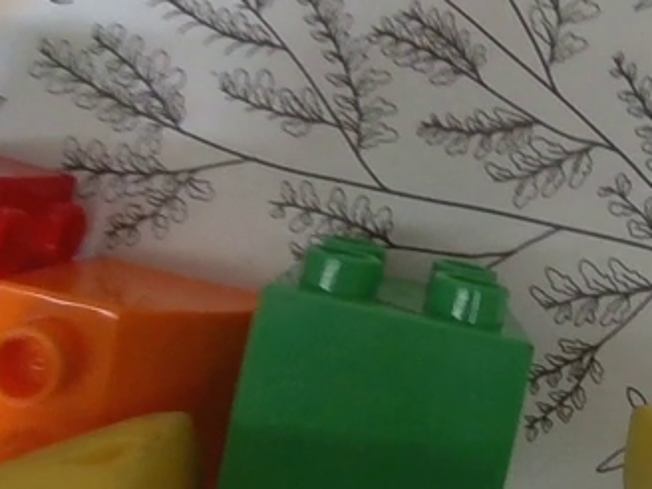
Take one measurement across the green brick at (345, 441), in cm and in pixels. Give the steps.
Actual size ≈ 3.1 cm
Endpoints: (230, 418), (505, 474)
Apparent size = √((505 - 230)² + (474 - 418)²) = 281 px
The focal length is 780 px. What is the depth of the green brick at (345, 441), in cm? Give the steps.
Depth = focal length · actual size / apparent size = 780 · 3.1 / 281 = 8.6 cm
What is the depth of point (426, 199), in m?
0.118
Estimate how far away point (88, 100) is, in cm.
12.0
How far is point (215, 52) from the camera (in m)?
0.120
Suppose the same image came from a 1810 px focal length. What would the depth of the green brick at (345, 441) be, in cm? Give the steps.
Depth = focal length · actual size / apparent size = 1810 · 3.1 / 281 = 20.0 cm
